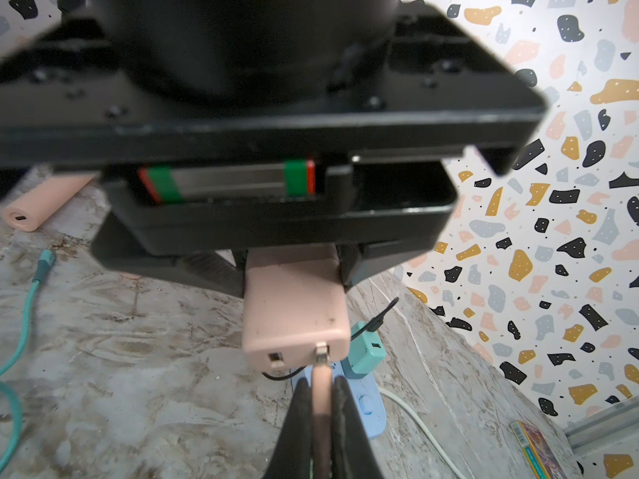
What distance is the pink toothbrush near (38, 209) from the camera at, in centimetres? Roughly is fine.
24 cm
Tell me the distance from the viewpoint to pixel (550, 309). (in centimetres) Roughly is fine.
55 cm
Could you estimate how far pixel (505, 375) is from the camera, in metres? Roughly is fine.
0.62 m
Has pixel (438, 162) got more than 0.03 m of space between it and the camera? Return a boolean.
true
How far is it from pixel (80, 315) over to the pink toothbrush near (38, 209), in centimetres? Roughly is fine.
10 cm
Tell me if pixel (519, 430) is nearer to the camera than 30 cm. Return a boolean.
false
